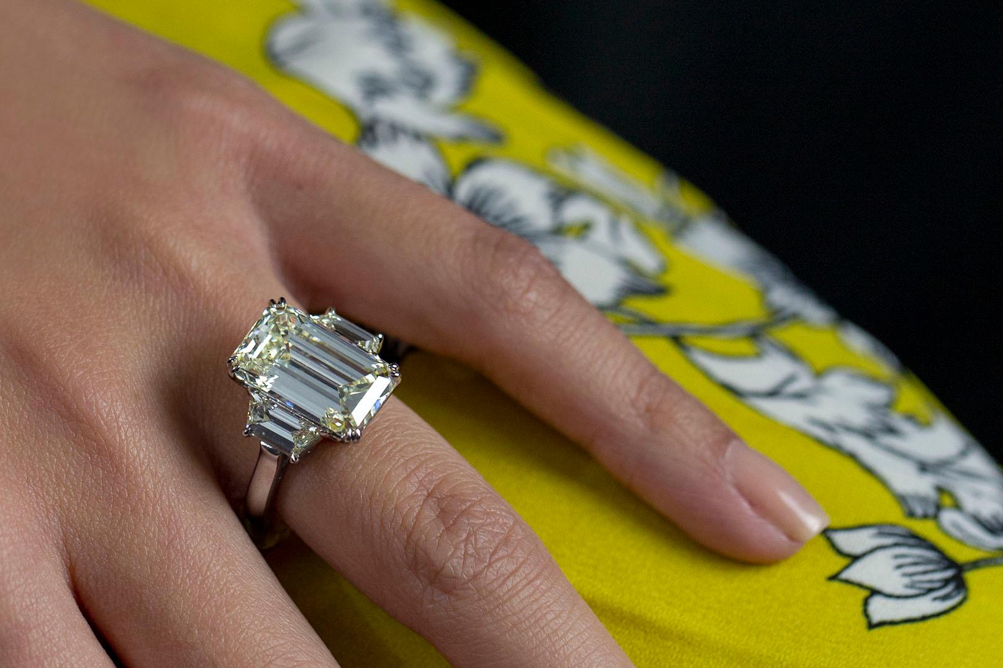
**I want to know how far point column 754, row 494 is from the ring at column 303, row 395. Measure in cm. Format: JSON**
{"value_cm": 4.4}

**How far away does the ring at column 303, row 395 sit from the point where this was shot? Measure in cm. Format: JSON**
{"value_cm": 17.7}

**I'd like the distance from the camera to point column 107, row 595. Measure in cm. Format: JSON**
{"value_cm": 17.7}

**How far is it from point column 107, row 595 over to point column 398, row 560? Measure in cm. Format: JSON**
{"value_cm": 2.6}

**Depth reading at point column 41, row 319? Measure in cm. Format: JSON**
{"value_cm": 18.3}

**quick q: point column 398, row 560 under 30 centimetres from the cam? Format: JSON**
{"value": true}

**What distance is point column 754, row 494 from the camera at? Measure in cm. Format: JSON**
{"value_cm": 18.5}

